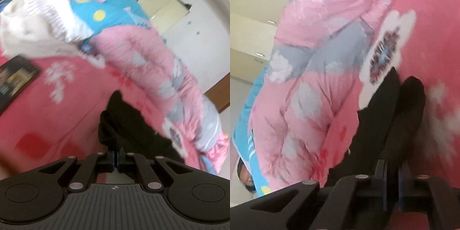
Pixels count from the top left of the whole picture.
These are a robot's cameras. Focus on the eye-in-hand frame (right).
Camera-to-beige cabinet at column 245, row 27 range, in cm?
212.9 centimeters
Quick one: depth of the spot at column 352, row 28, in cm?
58.3 centimeters
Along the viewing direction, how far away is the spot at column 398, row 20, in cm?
47.9 centimeters
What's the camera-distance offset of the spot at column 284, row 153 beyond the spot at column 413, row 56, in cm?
43.1 centimeters
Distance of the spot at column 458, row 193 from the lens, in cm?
8.1 centimeters
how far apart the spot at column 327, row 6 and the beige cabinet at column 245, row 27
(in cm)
194.6 centimeters
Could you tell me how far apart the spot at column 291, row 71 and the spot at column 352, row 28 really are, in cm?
23.9 centimeters
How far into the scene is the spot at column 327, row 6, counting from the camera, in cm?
53.0 centimeters
